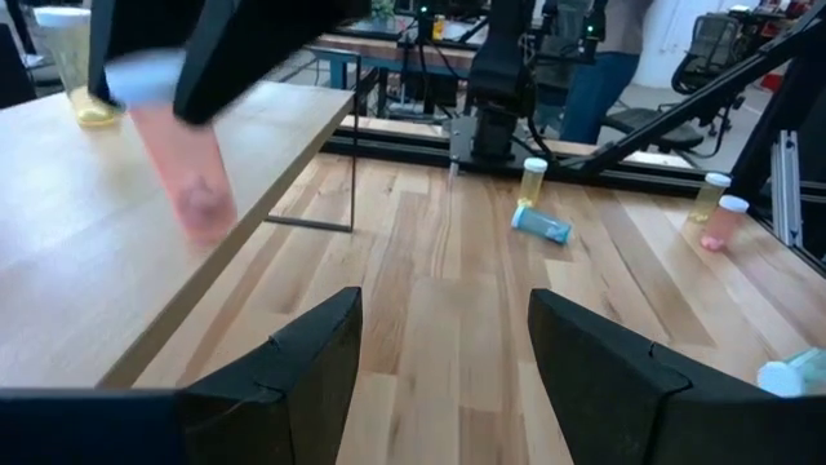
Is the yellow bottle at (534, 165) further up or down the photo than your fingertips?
up

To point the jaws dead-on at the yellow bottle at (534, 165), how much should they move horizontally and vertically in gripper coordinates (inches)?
right 5.1in and down 1.4in

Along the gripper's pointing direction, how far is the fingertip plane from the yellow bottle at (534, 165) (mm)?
399mm

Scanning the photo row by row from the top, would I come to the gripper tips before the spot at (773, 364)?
yes

